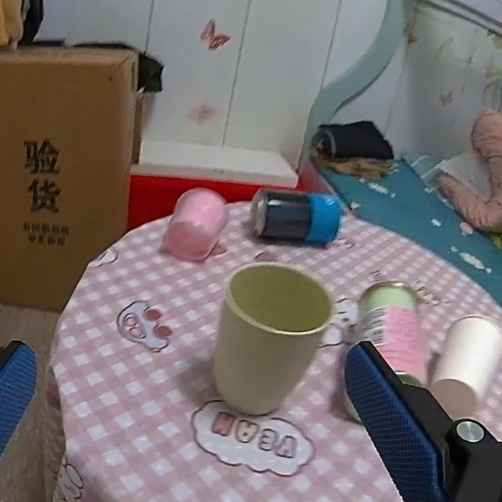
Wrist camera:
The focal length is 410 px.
Q1. From the camera's view, which of right or left makes the statement 'the white paper cup located at (x=464, y=359) lies to the ___ of the pink cup located at (x=195, y=224)' true?
A1. right

Q2. If this photo were printed on clear film and viewed from the back, would the pink cup located at (x=195, y=224) be on the right or left of the pale green cup located at (x=272, y=336)?
A2. right

Q3. Poking the white paper cup located at (x=464, y=359) so it drifts away from the pale green cup located at (x=272, y=336): left or right side, as the camera sees it?
A3. left

Q4. Does the white paper cup located at (x=464, y=359) fail to be farther from the camera than the pink cup located at (x=195, y=224)?
A4. yes

Q5. Say someone nudges the tall cardboard box located at (x=50, y=176) straight toward the middle of the picture. Would it slide left or right?
A5. right

